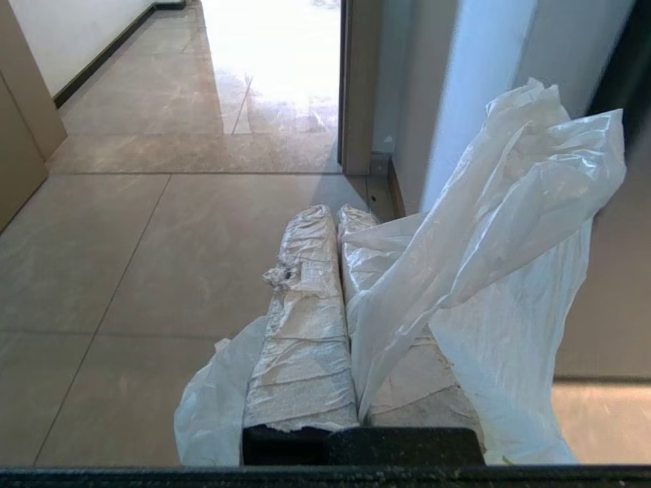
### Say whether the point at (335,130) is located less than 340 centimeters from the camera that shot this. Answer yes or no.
Yes.

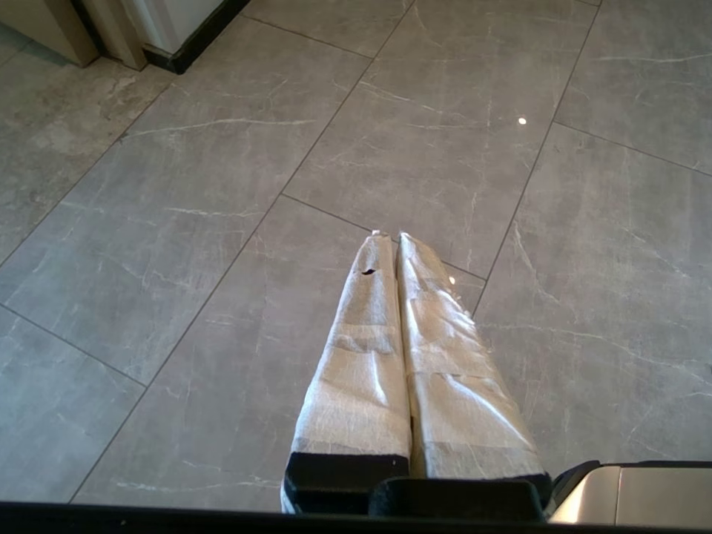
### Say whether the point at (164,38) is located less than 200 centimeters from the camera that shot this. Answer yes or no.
Yes.

